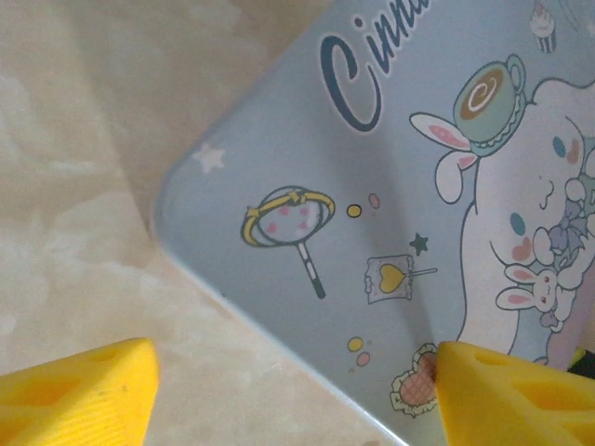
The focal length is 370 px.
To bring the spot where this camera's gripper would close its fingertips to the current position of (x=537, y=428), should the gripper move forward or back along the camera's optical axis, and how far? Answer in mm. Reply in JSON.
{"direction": "back", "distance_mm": 37}

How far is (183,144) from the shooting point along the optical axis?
0.142 m

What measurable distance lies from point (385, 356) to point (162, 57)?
132 mm

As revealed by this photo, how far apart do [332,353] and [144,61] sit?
4.93 inches

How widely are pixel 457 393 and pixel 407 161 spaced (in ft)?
0.177

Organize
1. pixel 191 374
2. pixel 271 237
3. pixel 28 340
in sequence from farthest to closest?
pixel 191 374 → pixel 28 340 → pixel 271 237

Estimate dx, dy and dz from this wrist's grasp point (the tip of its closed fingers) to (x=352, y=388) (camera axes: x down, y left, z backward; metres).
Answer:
(0.001, -0.011, 0.014)

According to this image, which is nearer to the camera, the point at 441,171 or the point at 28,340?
the point at 441,171

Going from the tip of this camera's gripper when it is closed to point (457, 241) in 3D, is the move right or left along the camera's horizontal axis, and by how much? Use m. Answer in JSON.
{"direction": "right", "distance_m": 0.039}

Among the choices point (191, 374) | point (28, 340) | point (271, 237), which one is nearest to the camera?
point (271, 237)

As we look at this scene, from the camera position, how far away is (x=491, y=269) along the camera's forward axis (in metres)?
0.096

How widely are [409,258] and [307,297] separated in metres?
0.026

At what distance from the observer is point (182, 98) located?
0.468 feet

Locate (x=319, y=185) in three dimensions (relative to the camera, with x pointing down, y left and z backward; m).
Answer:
(-0.008, -0.005, -0.077)

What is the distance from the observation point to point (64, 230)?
12.5 cm

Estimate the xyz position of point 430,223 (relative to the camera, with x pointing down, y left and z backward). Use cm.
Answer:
(0.0, -3.3, -8.7)

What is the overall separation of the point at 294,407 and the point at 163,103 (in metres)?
0.137

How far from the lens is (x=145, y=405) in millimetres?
86

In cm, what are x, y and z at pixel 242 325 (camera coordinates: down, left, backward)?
(4.2, 2.1, -14.9)

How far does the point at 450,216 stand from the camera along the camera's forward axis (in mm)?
90

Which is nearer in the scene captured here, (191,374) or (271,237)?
(271,237)

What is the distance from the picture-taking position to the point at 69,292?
4.90 inches

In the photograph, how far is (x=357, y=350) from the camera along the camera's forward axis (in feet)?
0.259

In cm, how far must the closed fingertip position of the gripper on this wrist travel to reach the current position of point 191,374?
6.7

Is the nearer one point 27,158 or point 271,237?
point 271,237

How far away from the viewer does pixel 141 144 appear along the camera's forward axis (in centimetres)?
13.6
